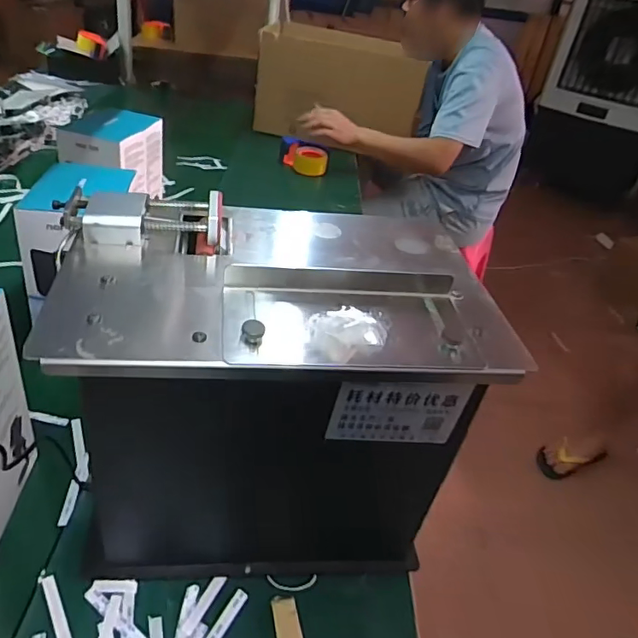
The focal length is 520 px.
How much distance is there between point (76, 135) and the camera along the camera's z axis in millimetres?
789

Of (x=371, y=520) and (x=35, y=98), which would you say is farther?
(x=35, y=98)

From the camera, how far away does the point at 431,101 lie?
62.00 inches

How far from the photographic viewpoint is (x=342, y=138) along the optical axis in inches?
52.07

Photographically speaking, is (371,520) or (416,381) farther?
(371,520)

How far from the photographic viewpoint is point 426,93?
5.243ft

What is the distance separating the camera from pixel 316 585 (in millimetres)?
534

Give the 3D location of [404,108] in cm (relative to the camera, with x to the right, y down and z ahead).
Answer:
(24.5, -61.0, 147.3)

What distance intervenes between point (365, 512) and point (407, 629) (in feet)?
0.34

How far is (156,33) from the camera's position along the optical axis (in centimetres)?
216.3

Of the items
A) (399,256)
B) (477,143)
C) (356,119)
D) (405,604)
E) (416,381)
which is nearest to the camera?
(416,381)

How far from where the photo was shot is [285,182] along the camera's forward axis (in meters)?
1.37

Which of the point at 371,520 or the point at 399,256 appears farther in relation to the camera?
the point at 371,520

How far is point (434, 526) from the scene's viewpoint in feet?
5.51

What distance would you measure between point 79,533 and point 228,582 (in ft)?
0.51

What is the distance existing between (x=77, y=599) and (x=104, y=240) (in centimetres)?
32.4

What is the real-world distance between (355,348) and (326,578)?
293 mm

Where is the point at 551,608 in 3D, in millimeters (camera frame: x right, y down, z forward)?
(557, 691, 1401)

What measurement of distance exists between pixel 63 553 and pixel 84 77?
1798 millimetres

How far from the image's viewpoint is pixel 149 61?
2.01 metres

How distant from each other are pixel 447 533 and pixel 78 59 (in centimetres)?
200.3

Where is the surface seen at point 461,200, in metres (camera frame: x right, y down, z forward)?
(0.436, -0.372, 1.616)

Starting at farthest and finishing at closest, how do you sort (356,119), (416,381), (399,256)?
(356,119)
(399,256)
(416,381)
